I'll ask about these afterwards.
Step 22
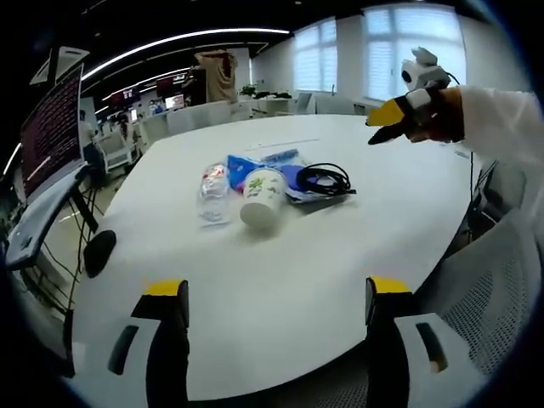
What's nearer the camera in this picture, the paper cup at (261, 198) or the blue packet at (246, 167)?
The paper cup
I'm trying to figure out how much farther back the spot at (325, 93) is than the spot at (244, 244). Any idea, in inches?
Around 113.4 inches
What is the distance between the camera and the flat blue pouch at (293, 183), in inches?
Around 14.1 inches
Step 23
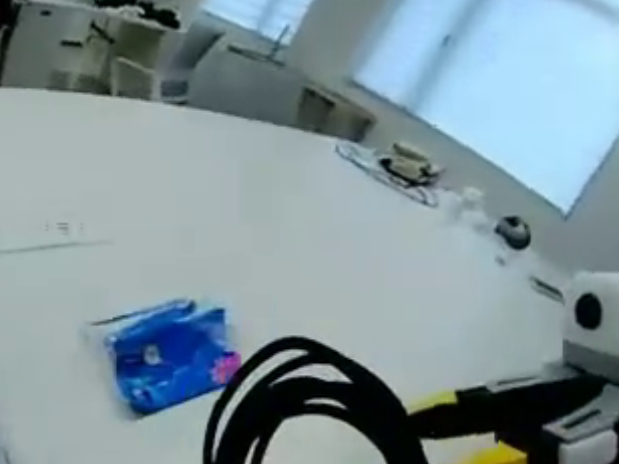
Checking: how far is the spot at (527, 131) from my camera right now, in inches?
Around 80.7 inches
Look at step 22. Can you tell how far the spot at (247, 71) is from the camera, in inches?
Around 191.0 inches
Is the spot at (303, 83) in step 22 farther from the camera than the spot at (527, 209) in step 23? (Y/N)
Y
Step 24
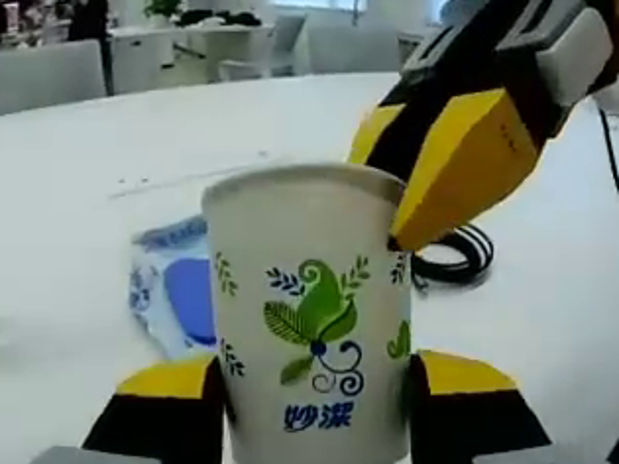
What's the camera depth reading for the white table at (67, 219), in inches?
Around 17.8 inches
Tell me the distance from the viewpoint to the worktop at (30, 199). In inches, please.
Around 19.1 inches
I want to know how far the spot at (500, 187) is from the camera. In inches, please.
Around 4.2 inches
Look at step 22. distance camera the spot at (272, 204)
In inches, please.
Around 9.5 inches
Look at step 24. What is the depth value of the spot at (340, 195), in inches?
Around 4.0 inches
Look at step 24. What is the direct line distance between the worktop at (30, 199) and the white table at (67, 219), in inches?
Around 3.9 inches
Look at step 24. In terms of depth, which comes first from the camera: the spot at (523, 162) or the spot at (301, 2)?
The spot at (523, 162)
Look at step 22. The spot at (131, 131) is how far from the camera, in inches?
Around 69.2 inches
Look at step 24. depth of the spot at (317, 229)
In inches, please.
Around 4.0 inches
